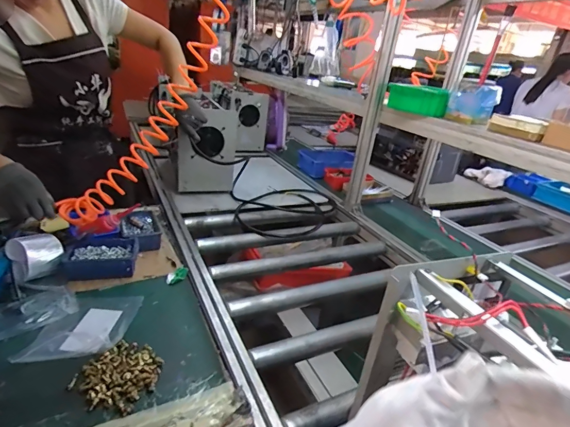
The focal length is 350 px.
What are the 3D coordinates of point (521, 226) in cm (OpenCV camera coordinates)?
(106.6, 5.9, 159.3)

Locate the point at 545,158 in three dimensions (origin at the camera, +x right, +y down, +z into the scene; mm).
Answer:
(571, -120, 775)

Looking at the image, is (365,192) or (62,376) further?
(365,192)

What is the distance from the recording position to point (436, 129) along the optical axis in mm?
1023

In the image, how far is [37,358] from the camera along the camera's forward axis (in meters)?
0.570

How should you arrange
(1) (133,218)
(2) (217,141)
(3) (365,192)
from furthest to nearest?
(3) (365,192) → (2) (217,141) → (1) (133,218)

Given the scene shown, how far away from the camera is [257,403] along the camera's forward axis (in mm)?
564

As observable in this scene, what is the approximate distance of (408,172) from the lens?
203.8cm

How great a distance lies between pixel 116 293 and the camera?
741 millimetres

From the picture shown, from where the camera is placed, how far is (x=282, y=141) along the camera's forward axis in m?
2.111

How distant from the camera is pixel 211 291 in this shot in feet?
2.656

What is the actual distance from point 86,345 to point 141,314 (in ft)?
0.384

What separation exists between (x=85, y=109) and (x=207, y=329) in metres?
0.760

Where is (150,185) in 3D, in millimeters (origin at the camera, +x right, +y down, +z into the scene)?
(-553, -114, 1458)

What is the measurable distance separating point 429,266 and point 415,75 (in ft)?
5.279

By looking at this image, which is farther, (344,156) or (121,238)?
(344,156)

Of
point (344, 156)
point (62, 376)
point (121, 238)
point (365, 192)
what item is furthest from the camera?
point (344, 156)

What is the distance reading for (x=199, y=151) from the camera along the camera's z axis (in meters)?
1.261

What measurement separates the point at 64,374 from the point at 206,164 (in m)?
0.868

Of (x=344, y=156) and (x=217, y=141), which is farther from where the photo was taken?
(x=344, y=156)

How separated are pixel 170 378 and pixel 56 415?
156 mm

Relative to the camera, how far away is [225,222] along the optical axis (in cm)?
122.2

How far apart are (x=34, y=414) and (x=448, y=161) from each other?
1865 mm
